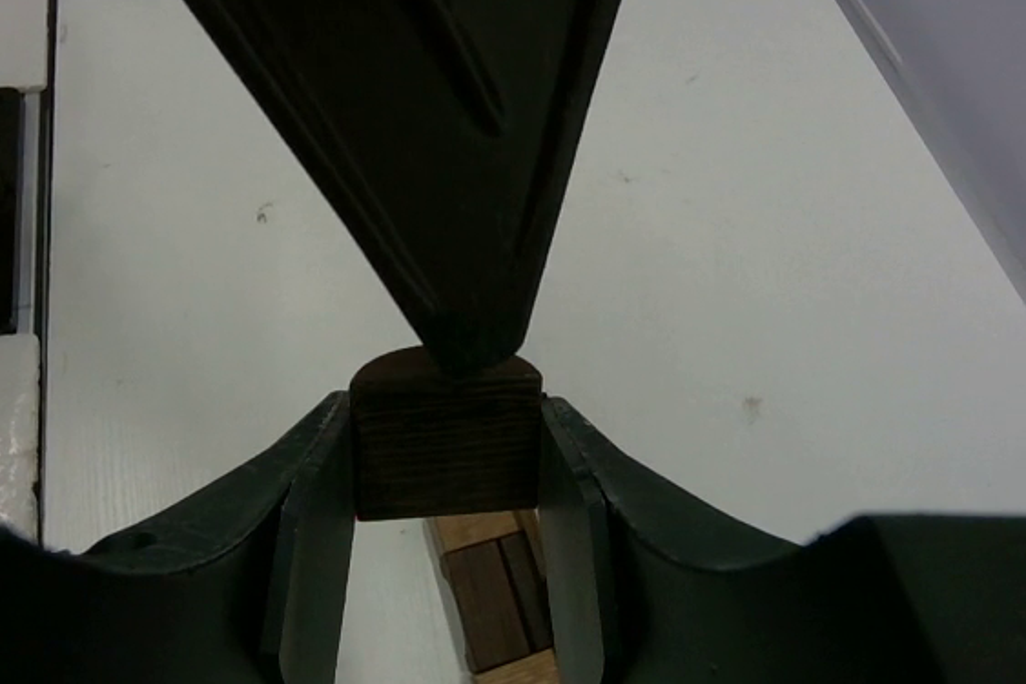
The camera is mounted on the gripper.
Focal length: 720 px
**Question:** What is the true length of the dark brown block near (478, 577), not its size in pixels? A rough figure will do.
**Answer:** 6 cm

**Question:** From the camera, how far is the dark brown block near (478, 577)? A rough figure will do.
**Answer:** 38 cm

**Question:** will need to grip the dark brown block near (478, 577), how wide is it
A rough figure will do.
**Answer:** 3 cm

